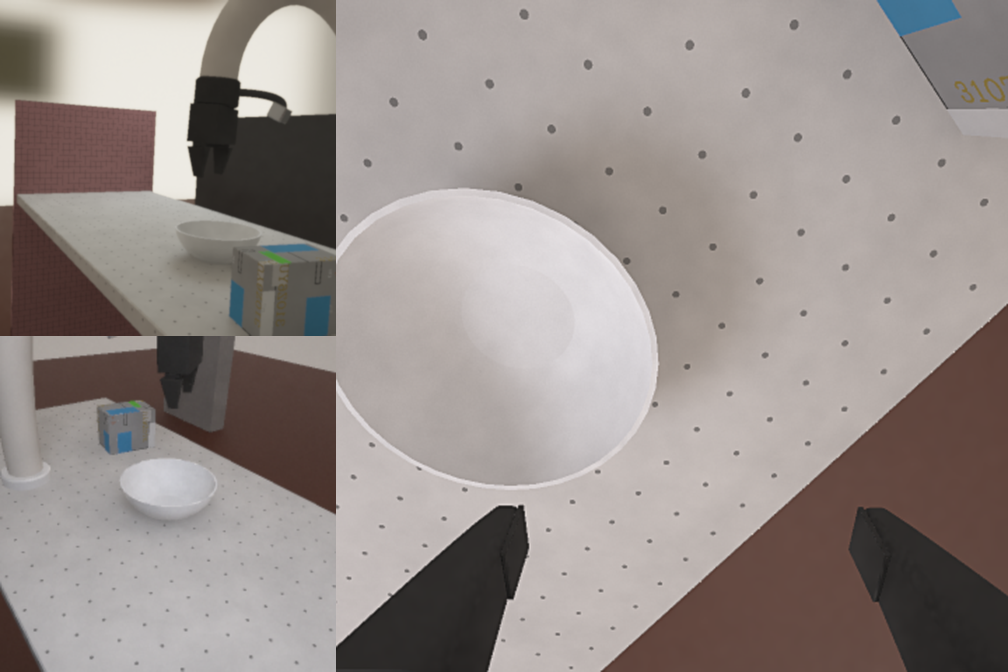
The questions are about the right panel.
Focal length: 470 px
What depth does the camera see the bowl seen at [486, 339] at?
I'd estimate 10.8 inches.
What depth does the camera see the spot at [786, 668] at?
I'd estimate 61.8 inches.
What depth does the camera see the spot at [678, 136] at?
I'd estimate 9.2 inches.
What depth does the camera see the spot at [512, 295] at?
I'd estimate 10.3 inches.
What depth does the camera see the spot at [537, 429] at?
I'd estimate 10.9 inches.
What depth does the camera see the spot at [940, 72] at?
I'd estimate 8.5 inches.
